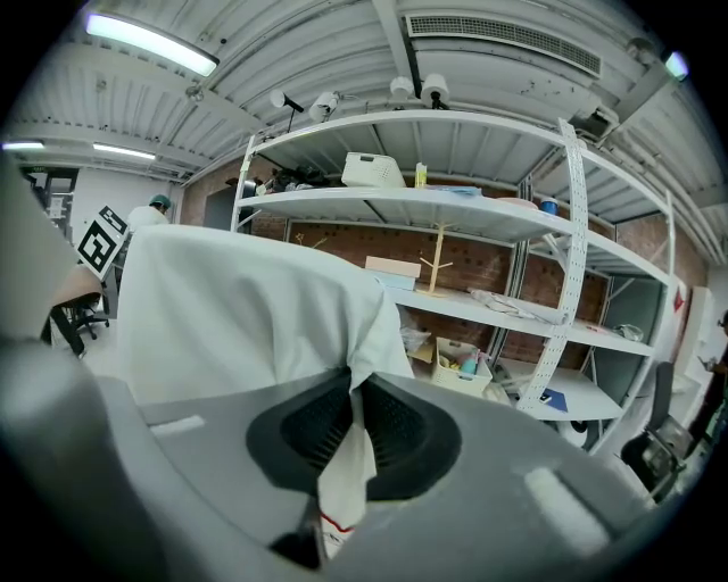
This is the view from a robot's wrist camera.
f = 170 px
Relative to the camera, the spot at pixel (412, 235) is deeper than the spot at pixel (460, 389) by 614 mm.
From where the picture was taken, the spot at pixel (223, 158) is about 1918 mm away.
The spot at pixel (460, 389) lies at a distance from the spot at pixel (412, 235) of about 1036 mm.
